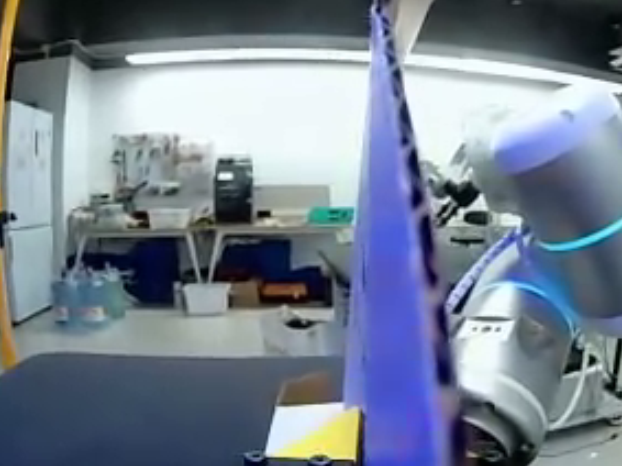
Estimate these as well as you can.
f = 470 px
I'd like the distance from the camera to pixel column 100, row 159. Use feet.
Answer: 15.6
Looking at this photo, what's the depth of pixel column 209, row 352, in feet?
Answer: 9.9
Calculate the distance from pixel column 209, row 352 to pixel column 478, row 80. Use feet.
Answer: 13.8
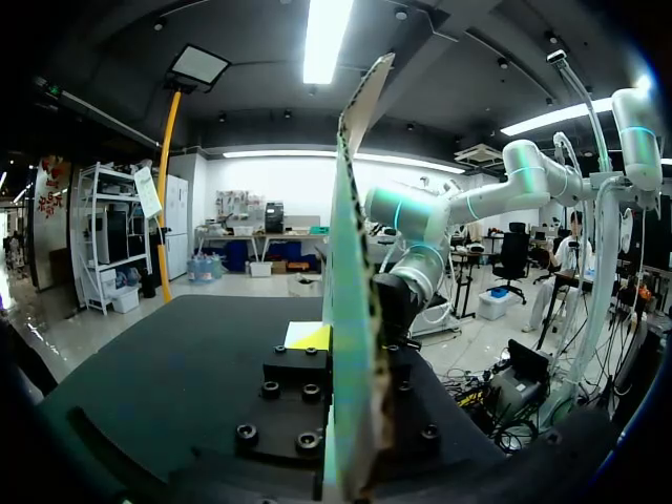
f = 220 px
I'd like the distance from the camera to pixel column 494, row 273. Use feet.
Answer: 8.6
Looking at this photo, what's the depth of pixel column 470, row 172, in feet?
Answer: 18.0
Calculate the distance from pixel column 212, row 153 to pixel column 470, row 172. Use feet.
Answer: 22.9
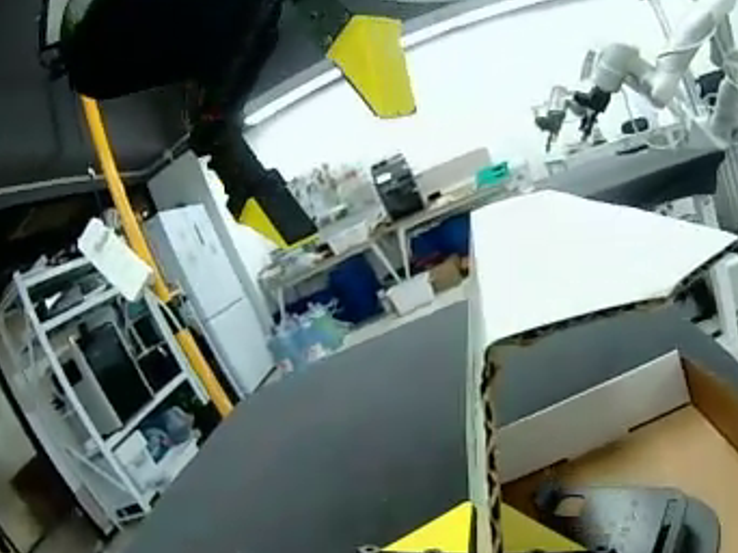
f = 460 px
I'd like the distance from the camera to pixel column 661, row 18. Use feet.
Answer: 4.8
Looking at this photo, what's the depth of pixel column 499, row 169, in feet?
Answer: 14.0
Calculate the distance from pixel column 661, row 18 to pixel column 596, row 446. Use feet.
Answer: 6.8
